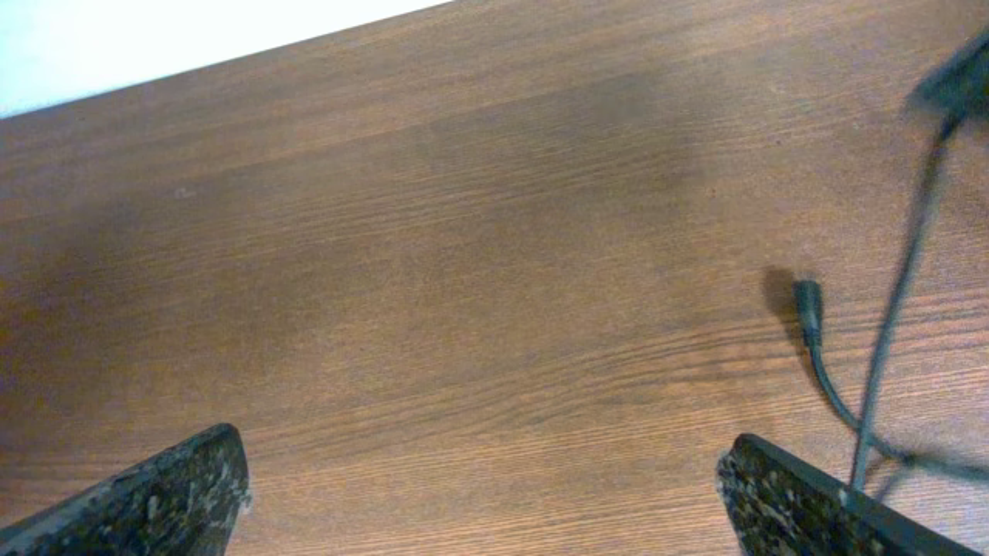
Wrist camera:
sideways offset the black plug @ (808, 295) vs gripper
Give it in mm. Answer in JSON. Use signs: + is right.
Answer:
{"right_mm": 208}
How far is the black plug @ (808, 295) from me, looking through this camera in mm? Answer in JSON.
Answer:
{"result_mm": 331}
